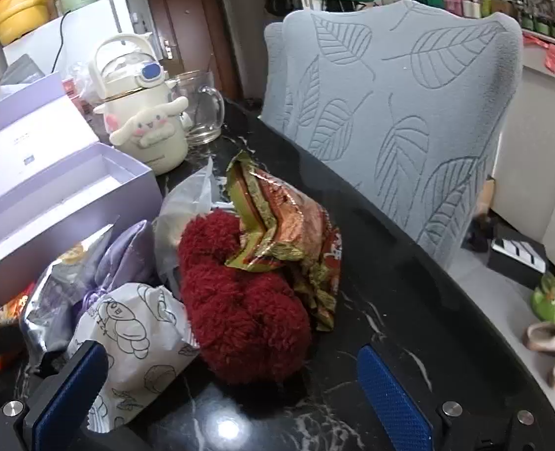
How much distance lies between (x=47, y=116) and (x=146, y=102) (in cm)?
27.7

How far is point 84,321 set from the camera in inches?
4.67

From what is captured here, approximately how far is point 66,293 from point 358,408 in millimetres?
187

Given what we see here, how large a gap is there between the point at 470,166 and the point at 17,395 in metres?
0.431

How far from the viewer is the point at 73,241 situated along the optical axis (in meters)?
0.209

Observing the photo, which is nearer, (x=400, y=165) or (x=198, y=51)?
(x=400, y=165)

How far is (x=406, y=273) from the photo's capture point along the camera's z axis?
7.80 inches

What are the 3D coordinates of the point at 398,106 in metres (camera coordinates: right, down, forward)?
(0.153, -0.149, 0.336)

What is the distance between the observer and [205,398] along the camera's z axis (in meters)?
0.138

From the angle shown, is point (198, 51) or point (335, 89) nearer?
point (335, 89)

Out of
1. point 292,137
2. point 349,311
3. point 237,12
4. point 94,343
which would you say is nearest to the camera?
point 94,343

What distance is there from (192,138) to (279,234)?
0.342 m

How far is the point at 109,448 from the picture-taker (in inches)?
4.29

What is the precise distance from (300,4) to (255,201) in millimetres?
2149

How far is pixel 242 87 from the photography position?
3793 millimetres

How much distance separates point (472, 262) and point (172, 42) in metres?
3.854

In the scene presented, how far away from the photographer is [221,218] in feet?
0.555

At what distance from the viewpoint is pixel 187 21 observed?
310.5 centimetres

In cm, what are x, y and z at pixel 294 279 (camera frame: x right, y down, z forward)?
(0.9, 2.6, 14.8)

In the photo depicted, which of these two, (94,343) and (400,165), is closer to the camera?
(94,343)

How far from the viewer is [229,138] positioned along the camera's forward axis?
452mm

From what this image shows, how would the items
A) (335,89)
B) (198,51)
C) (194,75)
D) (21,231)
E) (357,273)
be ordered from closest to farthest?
(357,273) < (21,231) < (194,75) < (335,89) < (198,51)

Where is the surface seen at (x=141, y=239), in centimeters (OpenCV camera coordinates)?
(-8.6, 0.8, 17.7)
